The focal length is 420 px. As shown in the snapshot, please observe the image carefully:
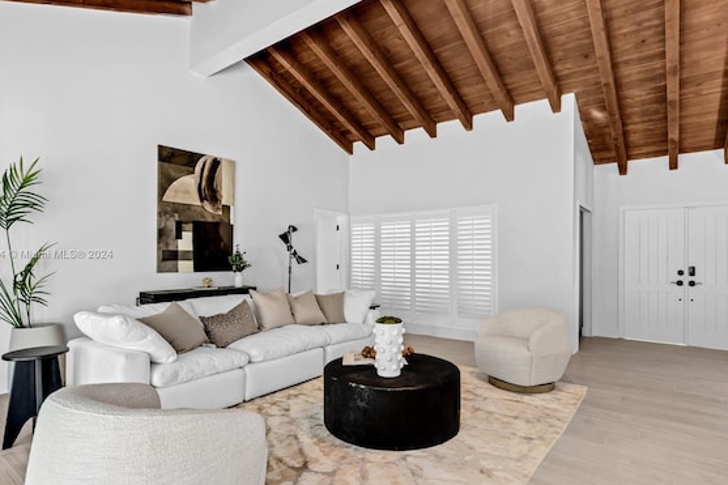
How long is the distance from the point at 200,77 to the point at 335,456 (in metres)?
4.78

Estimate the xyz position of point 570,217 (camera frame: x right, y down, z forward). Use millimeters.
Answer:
(2634, -312, 5383)

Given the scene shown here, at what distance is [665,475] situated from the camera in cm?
240

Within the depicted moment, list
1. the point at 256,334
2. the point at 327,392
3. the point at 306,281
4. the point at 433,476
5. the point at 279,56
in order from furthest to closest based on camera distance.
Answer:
the point at 306,281 > the point at 279,56 > the point at 256,334 > the point at 327,392 > the point at 433,476

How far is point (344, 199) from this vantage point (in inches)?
299

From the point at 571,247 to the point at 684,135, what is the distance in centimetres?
226

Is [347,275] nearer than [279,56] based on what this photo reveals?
No

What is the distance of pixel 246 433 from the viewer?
5.87ft

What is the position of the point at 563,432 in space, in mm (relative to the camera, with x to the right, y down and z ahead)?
(1431, 1358, 2974)

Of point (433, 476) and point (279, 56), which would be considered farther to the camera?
point (279, 56)

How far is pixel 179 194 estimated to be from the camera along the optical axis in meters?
5.10

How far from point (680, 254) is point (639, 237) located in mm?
557

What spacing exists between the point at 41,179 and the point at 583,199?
6.56 meters

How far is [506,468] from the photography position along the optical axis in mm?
2431

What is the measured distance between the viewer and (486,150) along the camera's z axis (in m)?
6.18

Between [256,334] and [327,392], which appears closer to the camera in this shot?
[327,392]

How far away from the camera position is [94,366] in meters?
2.92

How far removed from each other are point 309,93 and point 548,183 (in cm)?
380

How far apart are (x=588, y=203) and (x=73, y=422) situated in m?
6.82

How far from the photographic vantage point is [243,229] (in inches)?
229

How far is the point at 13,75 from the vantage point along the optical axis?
3.92 m

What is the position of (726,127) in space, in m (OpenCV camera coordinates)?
(4.61, -1.46, 5.42)

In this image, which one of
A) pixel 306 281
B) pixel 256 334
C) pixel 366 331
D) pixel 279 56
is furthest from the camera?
pixel 306 281
